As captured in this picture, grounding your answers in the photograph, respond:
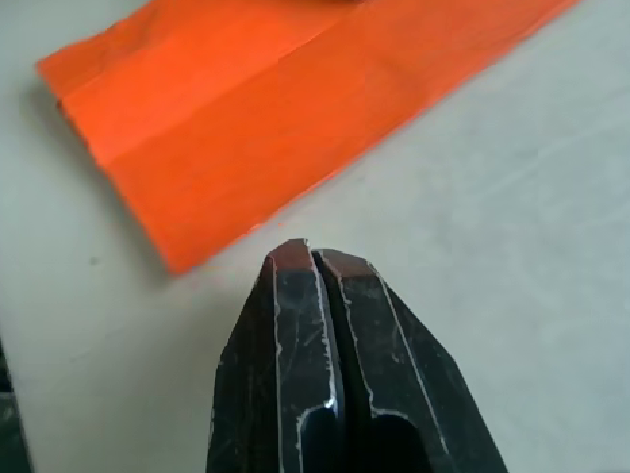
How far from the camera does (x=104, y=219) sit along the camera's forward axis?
12.6 cm

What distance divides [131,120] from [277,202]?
0.047 meters

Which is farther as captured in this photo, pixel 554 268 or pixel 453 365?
pixel 554 268

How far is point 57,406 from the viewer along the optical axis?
0.106 meters

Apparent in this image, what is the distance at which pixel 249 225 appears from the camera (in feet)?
0.393

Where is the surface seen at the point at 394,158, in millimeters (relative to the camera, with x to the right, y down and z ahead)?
(19, -19, 126)

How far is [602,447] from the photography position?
0.096m

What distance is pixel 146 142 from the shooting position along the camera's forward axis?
0.429 ft

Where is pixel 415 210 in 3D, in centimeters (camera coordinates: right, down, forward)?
(2.2, -0.6, 12.0)

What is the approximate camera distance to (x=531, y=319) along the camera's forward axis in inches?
4.21

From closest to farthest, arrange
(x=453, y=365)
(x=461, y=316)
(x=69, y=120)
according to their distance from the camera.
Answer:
(x=453, y=365)
(x=461, y=316)
(x=69, y=120)

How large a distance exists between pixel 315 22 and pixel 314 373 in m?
0.113

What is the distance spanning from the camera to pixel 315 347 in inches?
2.56

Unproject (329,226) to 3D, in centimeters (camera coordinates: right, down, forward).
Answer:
(0.3, -0.2, 12.0)

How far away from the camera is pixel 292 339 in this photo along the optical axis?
6.6cm

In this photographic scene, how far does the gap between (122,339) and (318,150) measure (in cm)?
6.2

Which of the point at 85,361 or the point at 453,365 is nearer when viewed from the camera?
the point at 453,365

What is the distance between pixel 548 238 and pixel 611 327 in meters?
0.021

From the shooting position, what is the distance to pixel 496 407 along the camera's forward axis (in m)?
0.100

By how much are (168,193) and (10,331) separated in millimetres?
47

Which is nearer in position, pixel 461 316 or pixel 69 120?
pixel 461 316

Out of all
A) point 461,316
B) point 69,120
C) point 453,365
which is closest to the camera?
point 453,365
